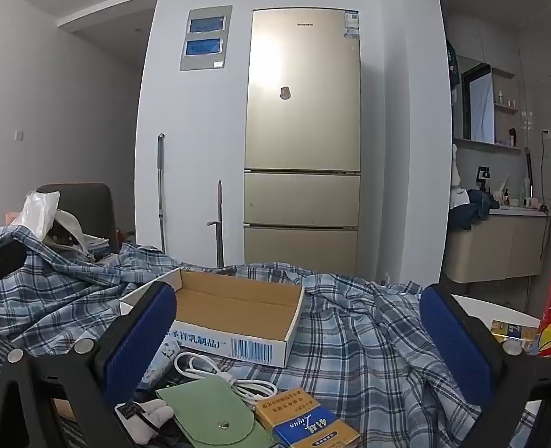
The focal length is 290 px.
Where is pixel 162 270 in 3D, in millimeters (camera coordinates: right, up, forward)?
(-256, -108, 618)

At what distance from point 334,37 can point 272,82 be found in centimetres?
37.5

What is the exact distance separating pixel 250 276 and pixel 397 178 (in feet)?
3.987

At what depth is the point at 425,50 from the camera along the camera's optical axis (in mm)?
1162

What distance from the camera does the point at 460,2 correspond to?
1314 mm

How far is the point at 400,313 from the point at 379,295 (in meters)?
0.063

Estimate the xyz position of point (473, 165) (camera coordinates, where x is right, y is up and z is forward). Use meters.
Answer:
(1.341, 0.375, 1.609)

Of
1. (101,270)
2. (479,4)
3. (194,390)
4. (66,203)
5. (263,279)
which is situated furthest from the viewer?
(479,4)

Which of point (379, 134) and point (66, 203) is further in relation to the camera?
point (379, 134)

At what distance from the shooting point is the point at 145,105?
5.955 feet

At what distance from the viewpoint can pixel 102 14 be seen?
183.6cm

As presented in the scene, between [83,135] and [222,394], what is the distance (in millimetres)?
3333

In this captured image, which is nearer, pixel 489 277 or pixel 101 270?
pixel 101 270

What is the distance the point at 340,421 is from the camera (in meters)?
0.209

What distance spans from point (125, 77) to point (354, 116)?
3.360 meters

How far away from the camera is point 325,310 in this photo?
0.468m

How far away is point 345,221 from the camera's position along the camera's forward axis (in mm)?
1289

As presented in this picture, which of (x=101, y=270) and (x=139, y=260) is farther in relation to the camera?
(x=139, y=260)

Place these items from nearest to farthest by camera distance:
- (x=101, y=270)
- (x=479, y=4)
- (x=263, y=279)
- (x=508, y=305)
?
(x=101, y=270) → (x=263, y=279) → (x=479, y=4) → (x=508, y=305)

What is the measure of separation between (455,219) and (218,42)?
186.2 centimetres

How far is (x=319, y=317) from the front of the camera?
0.457 metres

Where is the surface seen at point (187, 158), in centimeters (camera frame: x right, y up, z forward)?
(-59.6, 43.0, 184.3)

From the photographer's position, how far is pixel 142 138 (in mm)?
1857
